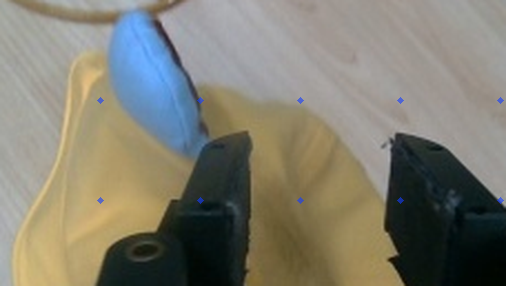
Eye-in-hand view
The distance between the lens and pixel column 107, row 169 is 24 cm.
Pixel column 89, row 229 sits 23 cm from the camera.
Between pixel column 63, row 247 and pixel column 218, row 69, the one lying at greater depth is pixel column 218, row 69.
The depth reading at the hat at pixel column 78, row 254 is 23 cm.
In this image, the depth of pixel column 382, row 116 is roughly 30 cm.
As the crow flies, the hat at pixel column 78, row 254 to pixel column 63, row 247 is 1 cm.
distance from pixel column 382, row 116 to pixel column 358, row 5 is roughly 8 cm
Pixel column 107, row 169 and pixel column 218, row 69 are 9 cm apart.
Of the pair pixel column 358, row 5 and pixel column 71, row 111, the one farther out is pixel column 358, row 5.
